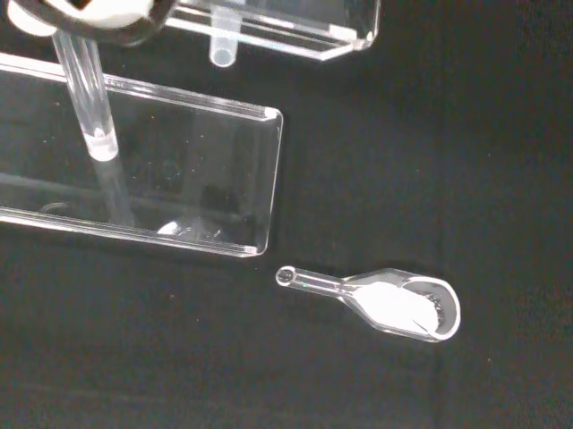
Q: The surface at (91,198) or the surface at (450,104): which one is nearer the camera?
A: the surface at (91,198)
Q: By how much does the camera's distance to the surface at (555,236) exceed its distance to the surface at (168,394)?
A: 8.0 centimetres
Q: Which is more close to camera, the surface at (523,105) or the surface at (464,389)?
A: the surface at (464,389)
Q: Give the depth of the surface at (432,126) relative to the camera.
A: 36.6 centimetres
